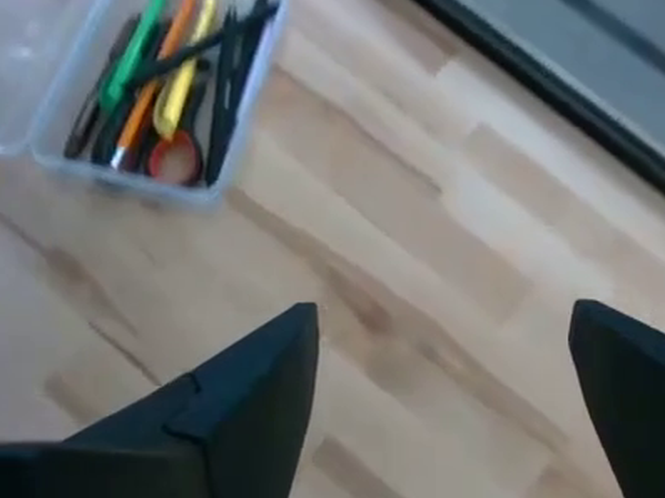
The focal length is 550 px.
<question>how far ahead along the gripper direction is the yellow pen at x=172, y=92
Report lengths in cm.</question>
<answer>30.0</answer>
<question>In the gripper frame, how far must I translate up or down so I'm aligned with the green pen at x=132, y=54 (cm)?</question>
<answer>4.5 up</answer>
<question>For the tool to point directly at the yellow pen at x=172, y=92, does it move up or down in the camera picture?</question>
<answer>up</answer>
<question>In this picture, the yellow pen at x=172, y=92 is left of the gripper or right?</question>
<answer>left</answer>
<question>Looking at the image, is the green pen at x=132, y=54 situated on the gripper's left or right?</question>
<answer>left</answer>
